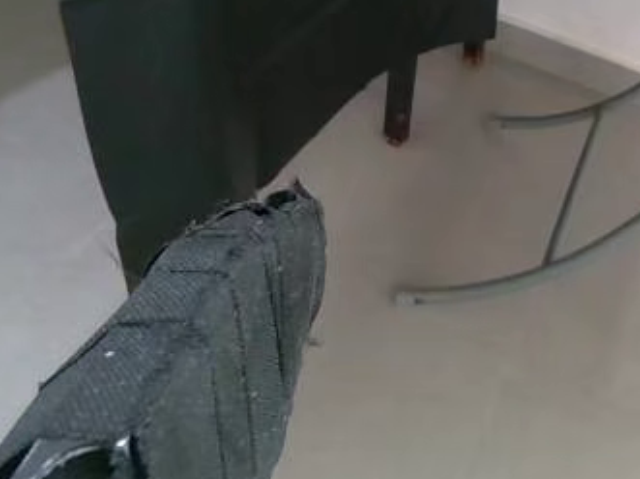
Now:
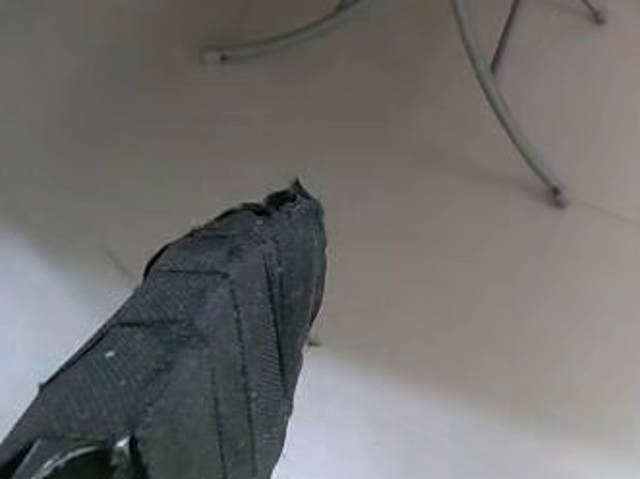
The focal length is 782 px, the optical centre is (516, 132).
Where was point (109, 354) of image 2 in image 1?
on the gripper
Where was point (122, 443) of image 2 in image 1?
on the gripper
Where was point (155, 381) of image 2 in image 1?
on the gripper
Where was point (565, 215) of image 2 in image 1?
out of view
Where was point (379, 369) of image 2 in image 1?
out of view
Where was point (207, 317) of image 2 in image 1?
on the gripper
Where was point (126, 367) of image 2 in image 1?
on the gripper
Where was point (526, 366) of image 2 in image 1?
out of view
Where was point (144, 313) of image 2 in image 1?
on the gripper
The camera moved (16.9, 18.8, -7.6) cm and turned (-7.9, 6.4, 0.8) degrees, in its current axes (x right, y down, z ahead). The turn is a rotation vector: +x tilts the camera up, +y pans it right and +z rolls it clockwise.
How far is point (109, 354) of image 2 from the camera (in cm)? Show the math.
Match in image 1: it moves with the camera, so can't triangulate
Depth by eye ≈ 6.5 cm
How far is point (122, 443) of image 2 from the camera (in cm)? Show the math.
Match in image 1: it moves with the camera, so can't triangulate
Depth by eye ≈ 5.7 cm
